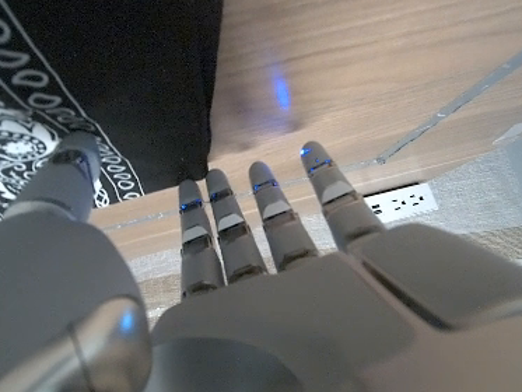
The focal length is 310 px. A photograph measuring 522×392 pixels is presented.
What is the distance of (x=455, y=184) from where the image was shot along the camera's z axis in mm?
654

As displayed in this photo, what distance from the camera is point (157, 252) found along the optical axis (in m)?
0.552

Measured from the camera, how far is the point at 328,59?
147mm

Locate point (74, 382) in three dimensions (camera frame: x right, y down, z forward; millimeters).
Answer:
(-27, 25, 40)

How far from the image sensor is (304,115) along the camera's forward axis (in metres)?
0.198

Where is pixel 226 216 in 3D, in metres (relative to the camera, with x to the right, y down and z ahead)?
(-0.016, 0.008, 0.134)

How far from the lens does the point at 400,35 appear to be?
151 mm

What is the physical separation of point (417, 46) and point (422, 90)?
0.059m

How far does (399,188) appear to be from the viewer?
608mm

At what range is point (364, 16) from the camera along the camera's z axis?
0.129m

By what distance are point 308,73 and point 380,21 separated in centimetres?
3.2

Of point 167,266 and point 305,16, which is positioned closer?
point 305,16

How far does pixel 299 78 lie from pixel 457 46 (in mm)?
80

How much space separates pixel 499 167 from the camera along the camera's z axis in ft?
2.215

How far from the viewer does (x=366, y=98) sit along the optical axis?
0.203m

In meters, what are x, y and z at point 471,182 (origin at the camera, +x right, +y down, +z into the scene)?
(0.360, -0.022, 0.659)

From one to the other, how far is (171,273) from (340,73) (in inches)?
18.51

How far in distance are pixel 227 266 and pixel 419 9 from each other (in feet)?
0.384

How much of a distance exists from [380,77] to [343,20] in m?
0.064
